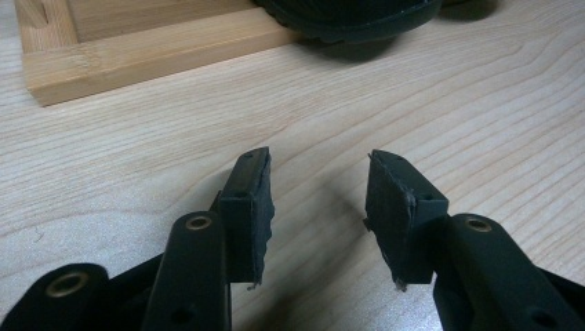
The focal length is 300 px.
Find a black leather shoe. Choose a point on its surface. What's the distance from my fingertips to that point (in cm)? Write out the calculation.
Where the fingertips would meet: pixel (318, 185), depth ≈ 11.4 cm
Black leather shoe: pixel (352, 21), depth ≈ 12.5 cm
Forward = object depth - fingertip depth = 12.5 - 11.4 = 1.1 cm
Right of the fingertips ≈ 1.6 cm
Down from the fingertips ≈ -6.8 cm
Total distance = √(forward² + right² + down²) = √(1.1² + 1.6² + (-6.8)²) = 7.1 cm
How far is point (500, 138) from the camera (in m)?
0.141
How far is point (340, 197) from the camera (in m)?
0.115
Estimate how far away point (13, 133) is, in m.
0.113
